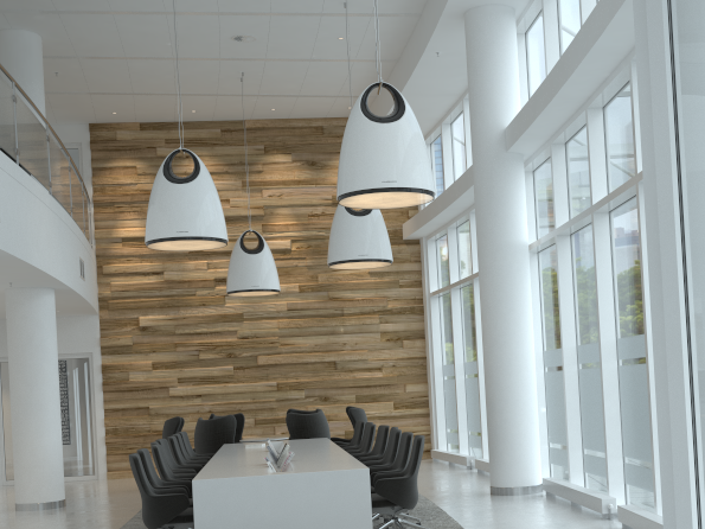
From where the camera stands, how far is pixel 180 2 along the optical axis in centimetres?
1468

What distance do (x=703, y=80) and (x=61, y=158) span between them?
1305 cm

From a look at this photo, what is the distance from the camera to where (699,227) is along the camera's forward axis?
3806mm

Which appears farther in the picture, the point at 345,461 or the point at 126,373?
the point at 126,373

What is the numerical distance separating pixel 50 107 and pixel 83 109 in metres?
0.56

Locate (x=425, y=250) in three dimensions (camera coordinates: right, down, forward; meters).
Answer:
(1.42, -0.26, 20.37)

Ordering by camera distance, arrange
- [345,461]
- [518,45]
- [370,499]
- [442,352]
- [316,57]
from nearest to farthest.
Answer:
1. [370,499]
2. [345,461]
3. [518,45]
4. [316,57]
5. [442,352]

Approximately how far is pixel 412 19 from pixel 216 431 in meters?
6.68

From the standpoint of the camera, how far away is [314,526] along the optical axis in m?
8.88

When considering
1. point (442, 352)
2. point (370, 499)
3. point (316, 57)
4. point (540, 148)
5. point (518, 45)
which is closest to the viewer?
point (370, 499)

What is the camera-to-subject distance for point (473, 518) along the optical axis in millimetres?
10777

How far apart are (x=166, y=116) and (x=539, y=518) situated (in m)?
12.4

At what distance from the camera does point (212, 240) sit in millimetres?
11394

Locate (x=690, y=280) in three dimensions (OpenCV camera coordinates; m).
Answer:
(1.25, 0.06, 3.82)

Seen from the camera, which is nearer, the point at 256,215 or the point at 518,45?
the point at 518,45

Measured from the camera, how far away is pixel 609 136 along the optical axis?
10.8 m

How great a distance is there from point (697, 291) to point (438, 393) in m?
16.4

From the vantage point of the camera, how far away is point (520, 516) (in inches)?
422

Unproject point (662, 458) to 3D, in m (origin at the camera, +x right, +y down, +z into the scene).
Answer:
(1.18, 0.73, 3.88)

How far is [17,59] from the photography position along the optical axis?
1543cm

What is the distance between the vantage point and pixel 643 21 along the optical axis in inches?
160

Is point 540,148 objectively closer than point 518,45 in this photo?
Yes

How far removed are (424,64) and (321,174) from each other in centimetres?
527
